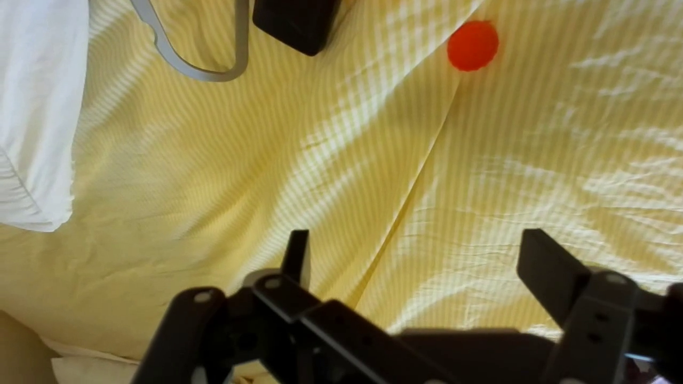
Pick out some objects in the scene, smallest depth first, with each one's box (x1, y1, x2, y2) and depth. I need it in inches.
- white pillow: [0, 0, 88, 231]; 10.1 in
- black plastic object: [252, 0, 340, 56]; 10.4 in
- gray curved metal handle: [131, 0, 249, 82]; 11.4 in

